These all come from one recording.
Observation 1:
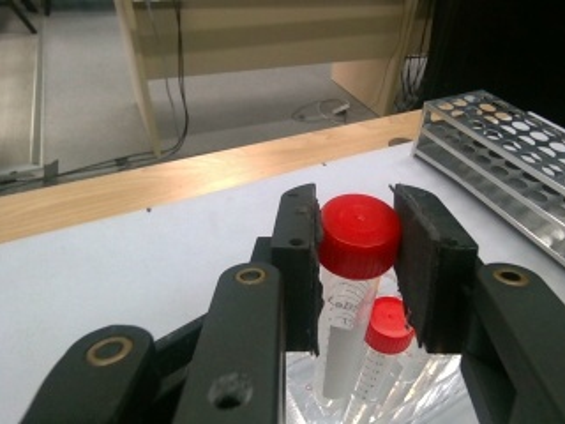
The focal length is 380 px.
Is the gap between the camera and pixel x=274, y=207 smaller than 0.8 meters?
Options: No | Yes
Yes
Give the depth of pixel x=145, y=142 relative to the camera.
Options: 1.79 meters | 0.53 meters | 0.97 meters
1.79 meters
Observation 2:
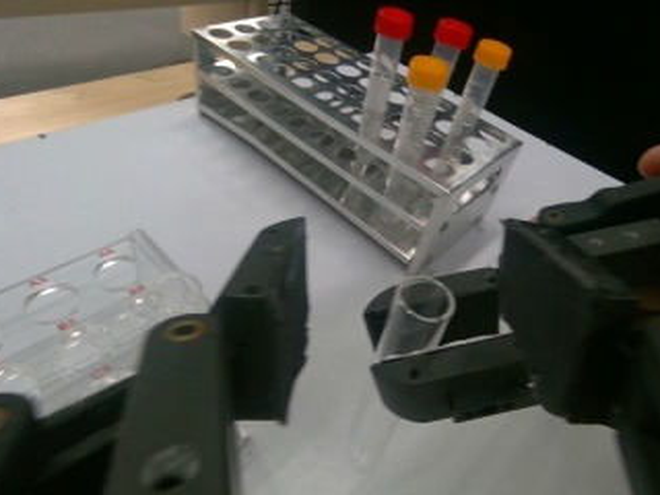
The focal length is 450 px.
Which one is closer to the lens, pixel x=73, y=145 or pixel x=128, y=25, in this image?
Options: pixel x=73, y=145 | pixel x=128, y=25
pixel x=73, y=145
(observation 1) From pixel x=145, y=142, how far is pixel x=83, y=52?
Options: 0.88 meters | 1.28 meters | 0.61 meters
1.28 meters
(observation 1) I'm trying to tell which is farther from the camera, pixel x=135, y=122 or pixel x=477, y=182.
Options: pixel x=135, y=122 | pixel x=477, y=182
pixel x=135, y=122
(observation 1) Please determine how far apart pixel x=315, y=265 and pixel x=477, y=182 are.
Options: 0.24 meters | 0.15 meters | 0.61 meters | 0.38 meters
0.38 meters
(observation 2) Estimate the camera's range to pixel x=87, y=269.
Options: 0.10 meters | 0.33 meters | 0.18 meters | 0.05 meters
0.18 meters
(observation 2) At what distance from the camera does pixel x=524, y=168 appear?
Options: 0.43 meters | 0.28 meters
0.43 meters
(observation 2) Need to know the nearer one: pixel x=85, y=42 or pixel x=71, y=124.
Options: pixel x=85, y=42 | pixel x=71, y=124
pixel x=71, y=124
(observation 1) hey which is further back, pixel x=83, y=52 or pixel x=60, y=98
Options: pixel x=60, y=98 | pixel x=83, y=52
pixel x=83, y=52
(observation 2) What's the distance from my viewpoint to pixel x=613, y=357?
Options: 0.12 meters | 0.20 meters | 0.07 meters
0.07 meters
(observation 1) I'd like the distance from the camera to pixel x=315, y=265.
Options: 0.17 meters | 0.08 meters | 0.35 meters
0.08 meters
